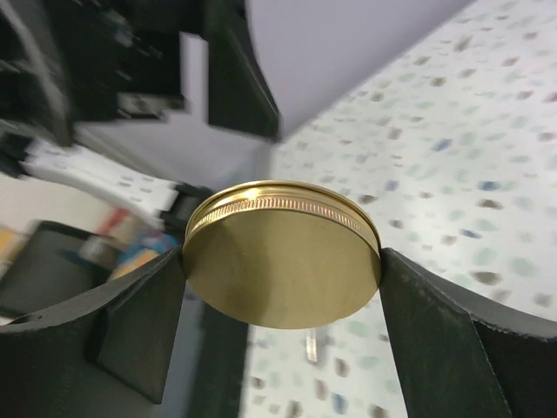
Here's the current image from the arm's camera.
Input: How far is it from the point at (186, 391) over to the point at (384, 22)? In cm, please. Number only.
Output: 65.1
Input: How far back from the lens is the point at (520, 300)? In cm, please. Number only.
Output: 25.8
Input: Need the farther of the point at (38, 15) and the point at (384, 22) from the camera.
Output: point at (384, 22)
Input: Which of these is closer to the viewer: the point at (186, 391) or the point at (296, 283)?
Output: point at (296, 283)
